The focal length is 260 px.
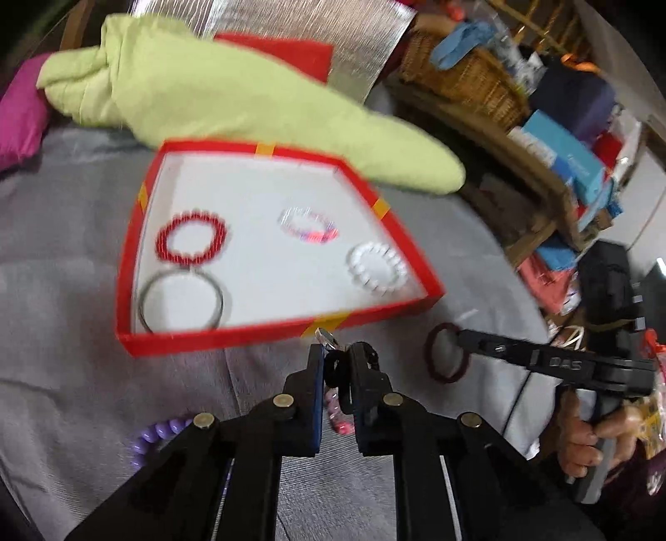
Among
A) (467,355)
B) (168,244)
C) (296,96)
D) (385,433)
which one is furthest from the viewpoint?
(296,96)

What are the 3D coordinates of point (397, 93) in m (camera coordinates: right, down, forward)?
(0.253, -0.744, 0.764)

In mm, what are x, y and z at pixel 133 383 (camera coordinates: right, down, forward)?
(-118, 59, 109)

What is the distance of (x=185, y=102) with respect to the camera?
0.748 feet

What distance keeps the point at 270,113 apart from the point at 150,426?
380 mm

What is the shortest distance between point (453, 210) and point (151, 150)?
2.007 feet

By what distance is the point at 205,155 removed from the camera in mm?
273

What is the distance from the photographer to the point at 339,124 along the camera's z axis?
35.4 centimetres

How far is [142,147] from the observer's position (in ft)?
0.844

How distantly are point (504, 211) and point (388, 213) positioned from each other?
728mm

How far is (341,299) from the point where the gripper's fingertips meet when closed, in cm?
8.5

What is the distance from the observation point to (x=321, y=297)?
20.6 cm

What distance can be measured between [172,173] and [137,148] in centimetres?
12.4

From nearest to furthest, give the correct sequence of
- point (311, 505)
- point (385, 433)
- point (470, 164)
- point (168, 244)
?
point (385, 433) < point (311, 505) < point (168, 244) < point (470, 164)

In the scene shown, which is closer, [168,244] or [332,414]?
[332,414]

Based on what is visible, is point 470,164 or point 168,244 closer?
point 168,244

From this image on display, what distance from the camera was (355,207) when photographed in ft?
1.046

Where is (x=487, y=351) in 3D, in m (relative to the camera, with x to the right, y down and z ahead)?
(0.124, 0.053, 0.172)

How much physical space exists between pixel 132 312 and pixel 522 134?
3.188ft

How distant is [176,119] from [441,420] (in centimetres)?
39.9

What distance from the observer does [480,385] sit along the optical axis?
8.42 inches

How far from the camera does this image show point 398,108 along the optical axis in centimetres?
91.0

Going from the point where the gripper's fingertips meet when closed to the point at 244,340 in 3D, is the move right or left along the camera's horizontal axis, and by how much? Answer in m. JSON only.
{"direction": "left", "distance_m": 0.055}

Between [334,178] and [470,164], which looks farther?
[470,164]

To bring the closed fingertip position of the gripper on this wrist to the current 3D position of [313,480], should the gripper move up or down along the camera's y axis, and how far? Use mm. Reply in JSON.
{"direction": "down", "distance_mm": 80}

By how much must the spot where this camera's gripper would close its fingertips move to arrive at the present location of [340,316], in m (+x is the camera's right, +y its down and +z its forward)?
(0.006, -0.013, 0.042)

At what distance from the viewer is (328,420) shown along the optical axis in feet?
0.483
